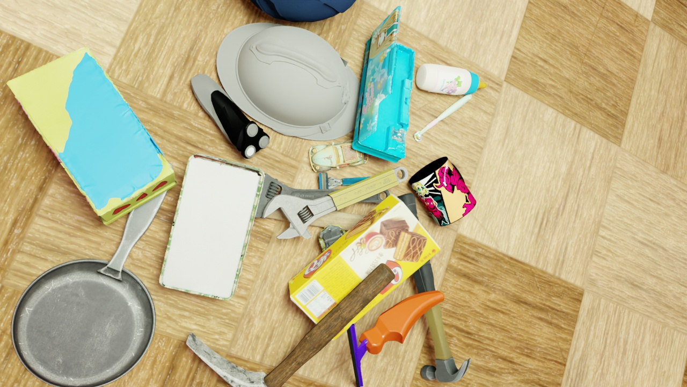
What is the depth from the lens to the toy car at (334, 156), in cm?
85.1
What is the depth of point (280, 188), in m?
0.815
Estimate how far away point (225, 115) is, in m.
0.760
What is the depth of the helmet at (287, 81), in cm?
80.1
